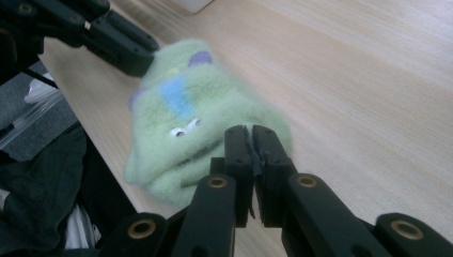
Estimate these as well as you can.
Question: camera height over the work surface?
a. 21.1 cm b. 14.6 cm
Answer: b

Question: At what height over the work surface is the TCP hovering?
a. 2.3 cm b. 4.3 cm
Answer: b

